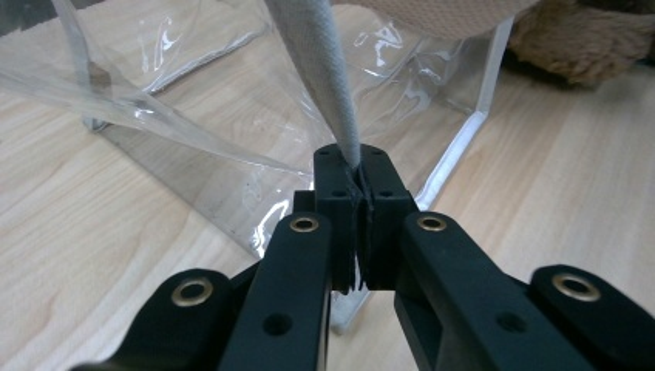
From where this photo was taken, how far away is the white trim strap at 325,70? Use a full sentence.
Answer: The white trim strap at 325,70 is at a depth of 86 mm.
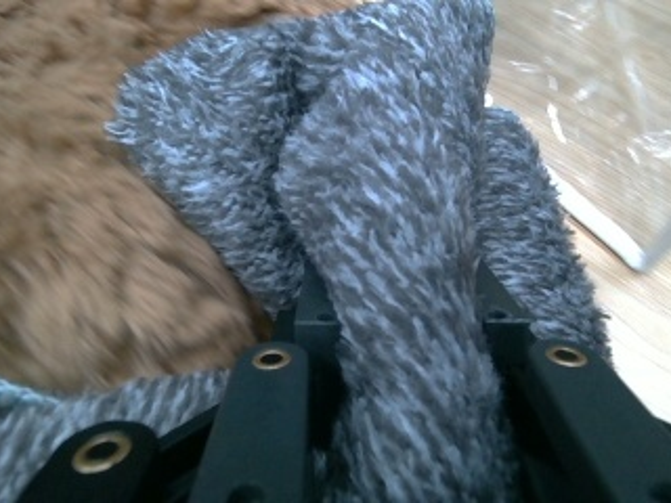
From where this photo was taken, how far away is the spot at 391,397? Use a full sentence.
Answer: The spot at 391,397 is at a depth of 69 mm.
